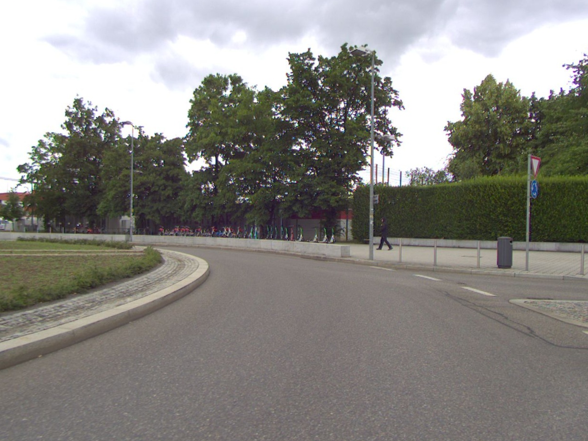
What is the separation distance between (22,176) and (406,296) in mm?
66229

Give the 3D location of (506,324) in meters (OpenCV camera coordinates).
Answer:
(3.16, 1.49, 7.31)

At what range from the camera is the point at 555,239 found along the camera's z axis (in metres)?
26.8

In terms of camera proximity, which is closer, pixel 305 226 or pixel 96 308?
pixel 96 308

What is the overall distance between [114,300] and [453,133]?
135 ft

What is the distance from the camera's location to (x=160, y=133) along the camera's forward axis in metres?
51.8

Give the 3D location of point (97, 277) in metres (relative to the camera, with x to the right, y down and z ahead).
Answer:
(-3.70, 1.03, 8.59)

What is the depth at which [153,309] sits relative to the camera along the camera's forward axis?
7.11 meters

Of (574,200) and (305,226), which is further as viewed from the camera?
(305,226)

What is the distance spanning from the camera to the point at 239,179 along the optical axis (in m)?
40.0

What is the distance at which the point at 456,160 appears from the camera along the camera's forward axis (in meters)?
41.3

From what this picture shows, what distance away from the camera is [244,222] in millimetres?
46252

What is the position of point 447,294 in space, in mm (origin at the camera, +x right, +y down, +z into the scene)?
(3161, 1492, 10055)

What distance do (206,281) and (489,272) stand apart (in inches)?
378

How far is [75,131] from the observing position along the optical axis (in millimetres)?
55521

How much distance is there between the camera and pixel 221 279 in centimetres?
1072

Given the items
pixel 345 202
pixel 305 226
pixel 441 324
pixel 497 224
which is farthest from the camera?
pixel 305 226

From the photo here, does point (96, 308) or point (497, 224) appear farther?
point (497, 224)

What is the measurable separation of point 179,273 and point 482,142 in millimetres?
37568

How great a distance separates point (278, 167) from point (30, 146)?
38711 millimetres

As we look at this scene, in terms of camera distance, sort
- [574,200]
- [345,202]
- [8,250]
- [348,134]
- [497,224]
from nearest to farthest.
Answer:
1. [8,250]
2. [574,200]
3. [497,224]
4. [348,134]
5. [345,202]

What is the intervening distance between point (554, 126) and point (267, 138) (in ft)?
63.3

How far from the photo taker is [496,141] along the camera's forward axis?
4031 centimetres
